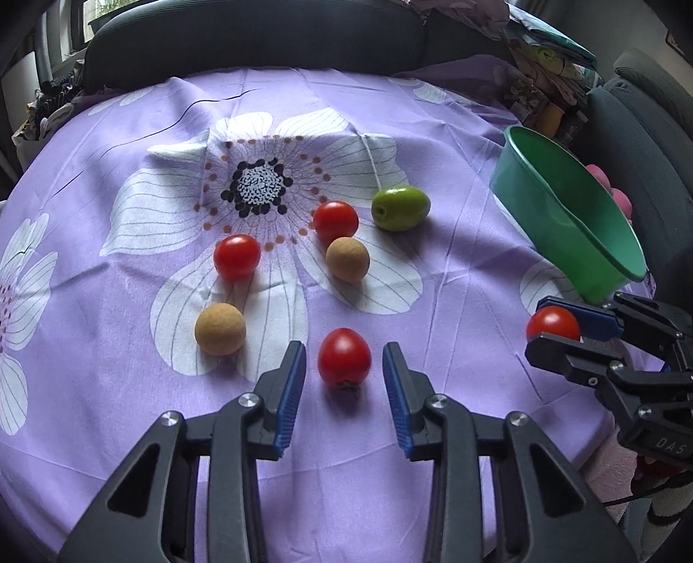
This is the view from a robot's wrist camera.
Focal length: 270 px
How far are the green fruit located at <400, 208> and pixel <475, 279> from each other, in mm? Answer in a sentence.
Measured in 3D, the distance from the green fruit located at <400, 208> to pixel <475, 279> is 70 mm.
Estimate the distance between the camera and the green bowl located at <567, 223>. Answer in mm. Answer in a sentence.
In this image, the depth of the green bowl located at <567, 223> is roughly 136 mm.
Ranking pixel <251, 387> and pixel <559, 243> by distance from the camera, which comes out farther? Answer in a sentence.
Looking at pixel <251, 387> and pixel <559, 243>, the one further back is pixel <559, 243>.
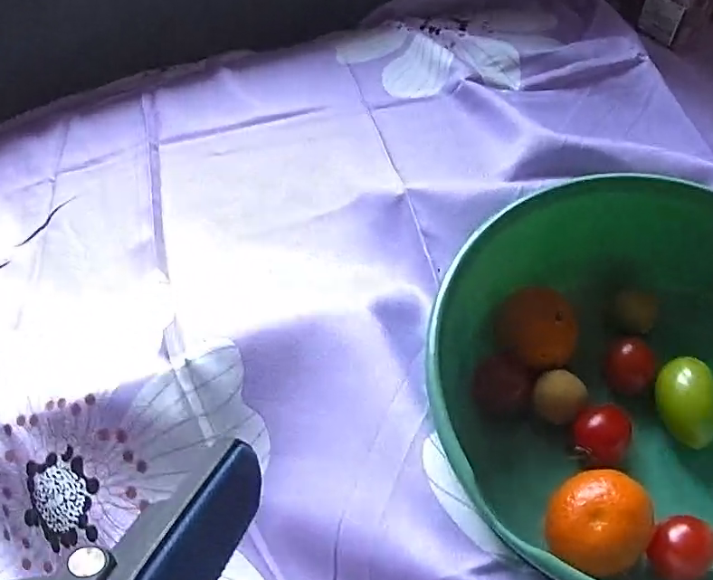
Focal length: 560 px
How far are pixel <48, 232> and the purple cloth located at <334, 202> from each other, in mm? Answer in a sentence.
Measured in 3D, the distance from pixel <48, 232> to the purple cloth located at <334, 202> is 215 mm.
Estimate the distance between the camera and the purple cloth located at <334, 202>. Answer in mm. Answer in a sentence.
In this image, the depth of the purple cloth located at <334, 202> is roughly 346 mm.
Ranking pixel <170, 110> and pixel <629, 567> by distance from the camera, which comes out farther? Answer in a sentence.
Looking at pixel <170, 110> and pixel <629, 567>, the one further back is pixel <170, 110>.
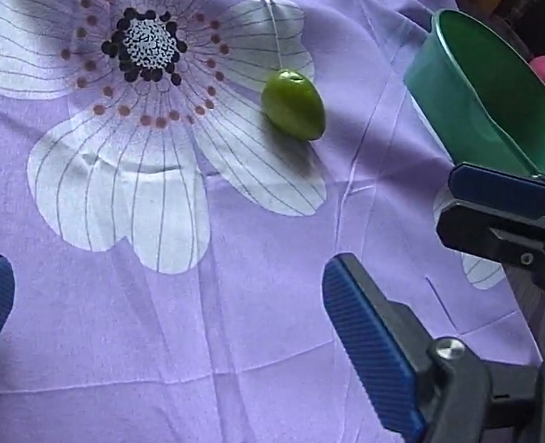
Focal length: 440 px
How far are pixel <230, 422> and the green fruit located at <294, 105> from each other, in mm? Answer in a sentence.
Measured in 3D, the distance from pixel <230, 422> to the green fruit located at <294, 105> is 169 mm.
Estimate the distance between the camera and pixel <243, 243>. Answer in mm. Answer in a sentence.
In this image, the depth of pixel <243, 243> is roughly 207 mm.
Ranking the green fruit located at <294, 105> and pixel <46, 149> by distance from the camera, which comes out farther? Answer in a sentence.
Looking at the green fruit located at <294, 105> and pixel <46, 149>, the one further back is the green fruit located at <294, 105>.
